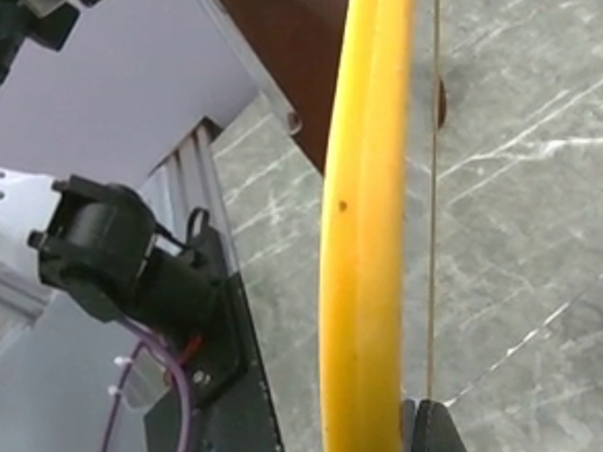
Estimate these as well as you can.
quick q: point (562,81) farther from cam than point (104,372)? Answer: Nope.
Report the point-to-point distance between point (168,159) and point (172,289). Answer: 32.2 cm.
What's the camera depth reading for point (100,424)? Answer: 74.3 cm.
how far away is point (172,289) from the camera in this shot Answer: 66.4 cm.
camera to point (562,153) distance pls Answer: 50.0 cm.
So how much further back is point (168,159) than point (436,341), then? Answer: 46.6 cm.
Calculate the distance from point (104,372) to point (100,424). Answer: 6.1 cm.
